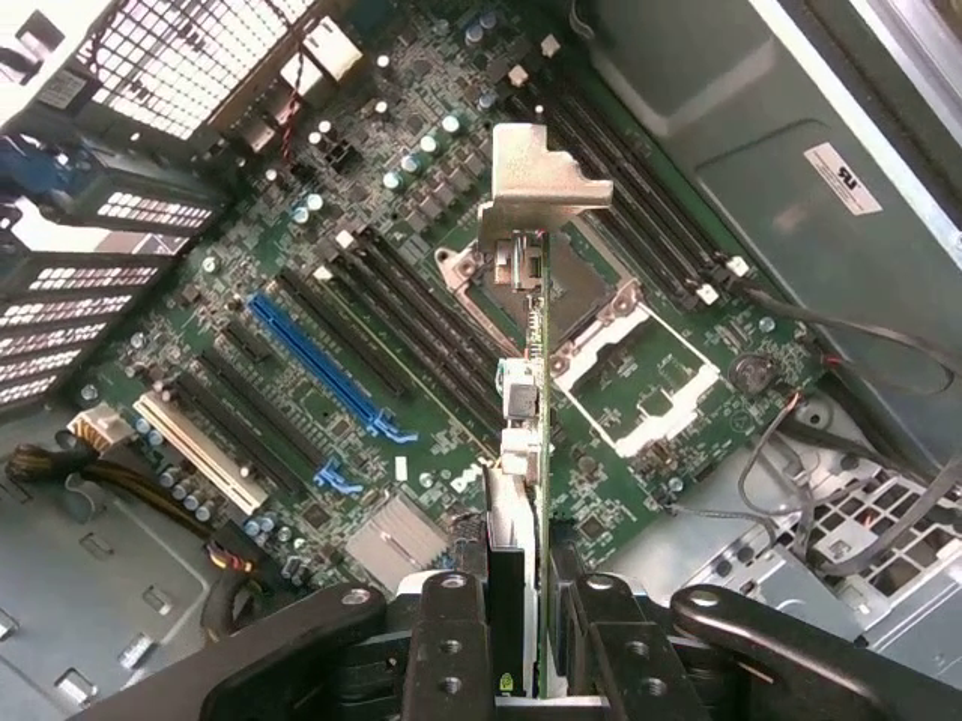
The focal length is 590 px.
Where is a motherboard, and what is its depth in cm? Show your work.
Position in the image: (305, 382)
Edge pixels: (262, 151), (623, 546)
Size in the image = sqrt((623 - 262)^2 + (546 - 151)^2) = 535 px
True size ≈ 29.1 cm
Depth = focal length * true size / size in the image = 590 * 29.1 / 535 = 32.1 cm
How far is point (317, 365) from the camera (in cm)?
31.4
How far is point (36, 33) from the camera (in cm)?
15.6
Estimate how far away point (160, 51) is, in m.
0.207
